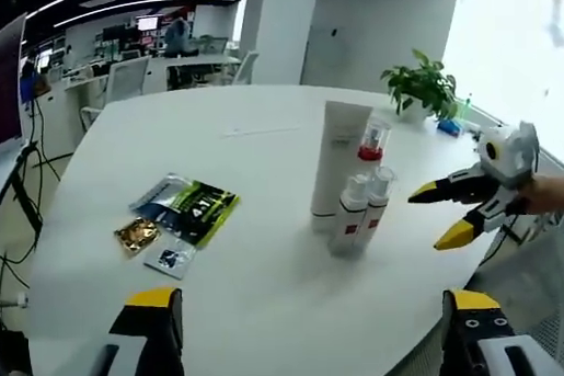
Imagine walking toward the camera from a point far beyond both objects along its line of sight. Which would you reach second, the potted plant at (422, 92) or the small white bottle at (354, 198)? the small white bottle
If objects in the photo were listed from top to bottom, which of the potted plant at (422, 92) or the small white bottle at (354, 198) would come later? the small white bottle
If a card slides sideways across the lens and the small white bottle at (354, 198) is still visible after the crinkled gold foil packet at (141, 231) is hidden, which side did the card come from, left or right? left
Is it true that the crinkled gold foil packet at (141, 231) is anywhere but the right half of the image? yes
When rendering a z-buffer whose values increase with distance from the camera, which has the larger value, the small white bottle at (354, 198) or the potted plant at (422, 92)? the potted plant
